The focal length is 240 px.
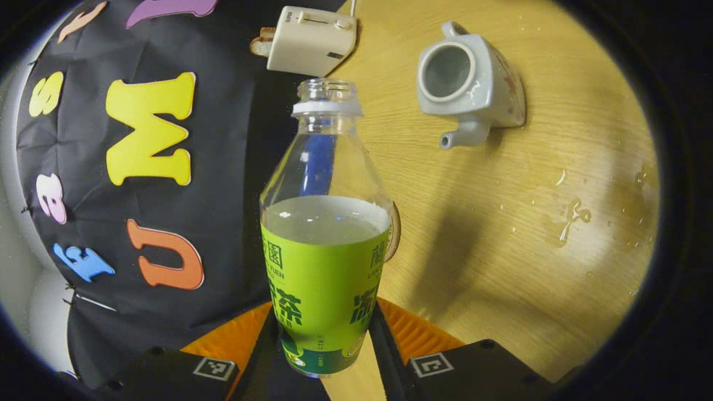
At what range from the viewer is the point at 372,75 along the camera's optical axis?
0.314 m

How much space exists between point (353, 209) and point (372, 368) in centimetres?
33.1

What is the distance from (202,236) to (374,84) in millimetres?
609

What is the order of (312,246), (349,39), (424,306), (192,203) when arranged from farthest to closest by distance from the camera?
(192,203), (349,39), (424,306), (312,246)

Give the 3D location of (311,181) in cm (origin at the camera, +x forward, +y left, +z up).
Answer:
(8.6, 1.7, 0.8)

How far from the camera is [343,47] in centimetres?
32.2

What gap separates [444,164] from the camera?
20.6 cm

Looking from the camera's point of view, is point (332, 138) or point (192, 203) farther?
point (192, 203)

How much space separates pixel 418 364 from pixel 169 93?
2.215 ft

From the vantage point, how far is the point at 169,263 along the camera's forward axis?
1.697 ft

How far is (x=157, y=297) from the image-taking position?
0.528 metres

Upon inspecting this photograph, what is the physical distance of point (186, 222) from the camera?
0.516m

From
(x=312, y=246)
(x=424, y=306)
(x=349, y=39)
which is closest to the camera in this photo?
(x=312, y=246)

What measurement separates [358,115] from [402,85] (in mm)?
209

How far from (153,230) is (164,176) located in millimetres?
196

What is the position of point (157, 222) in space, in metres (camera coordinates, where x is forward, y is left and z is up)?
(0.475, 0.558, -0.067)

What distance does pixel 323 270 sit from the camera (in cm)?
8.4

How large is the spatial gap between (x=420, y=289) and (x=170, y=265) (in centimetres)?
71.7

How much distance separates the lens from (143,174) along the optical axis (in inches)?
16.09

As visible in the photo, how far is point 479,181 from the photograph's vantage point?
0.560 ft

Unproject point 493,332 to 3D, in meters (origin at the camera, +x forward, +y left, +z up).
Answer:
(0.133, -0.116, -0.115)

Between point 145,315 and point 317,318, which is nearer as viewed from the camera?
point 317,318

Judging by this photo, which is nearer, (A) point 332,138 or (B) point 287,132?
(A) point 332,138
